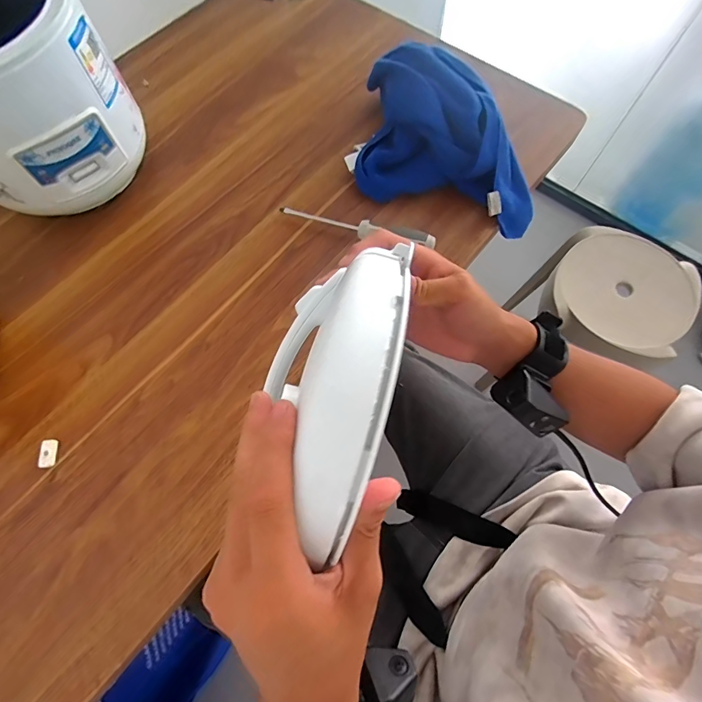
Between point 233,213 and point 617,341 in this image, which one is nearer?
point 233,213

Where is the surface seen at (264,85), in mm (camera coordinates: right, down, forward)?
(-127, -390, 584)

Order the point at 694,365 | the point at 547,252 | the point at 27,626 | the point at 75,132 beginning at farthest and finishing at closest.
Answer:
the point at 547,252
the point at 694,365
the point at 75,132
the point at 27,626

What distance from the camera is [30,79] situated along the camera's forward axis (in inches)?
14.30

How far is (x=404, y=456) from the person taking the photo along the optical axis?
591 mm

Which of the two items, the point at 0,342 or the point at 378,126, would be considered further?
the point at 378,126

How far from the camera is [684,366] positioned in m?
1.178

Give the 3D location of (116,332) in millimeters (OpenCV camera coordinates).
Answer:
(-256, -20, 434)

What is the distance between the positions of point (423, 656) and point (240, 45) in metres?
0.862

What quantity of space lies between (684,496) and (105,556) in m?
0.484

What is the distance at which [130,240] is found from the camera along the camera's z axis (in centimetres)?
49.1

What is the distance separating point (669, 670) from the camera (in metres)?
0.211

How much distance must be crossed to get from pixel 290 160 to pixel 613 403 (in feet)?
1.508

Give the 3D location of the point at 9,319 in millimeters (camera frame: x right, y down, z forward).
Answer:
(-377, -35, 439)

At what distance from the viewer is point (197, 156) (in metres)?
0.529

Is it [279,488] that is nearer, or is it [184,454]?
[279,488]

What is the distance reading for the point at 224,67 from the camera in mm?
600

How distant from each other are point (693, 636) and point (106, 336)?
1.739 ft

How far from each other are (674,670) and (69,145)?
2.050 ft

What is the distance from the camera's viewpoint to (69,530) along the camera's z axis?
14.46 inches

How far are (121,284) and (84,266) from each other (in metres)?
0.059

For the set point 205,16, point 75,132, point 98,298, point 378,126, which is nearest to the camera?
point 75,132

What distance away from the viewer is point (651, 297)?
0.753 meters
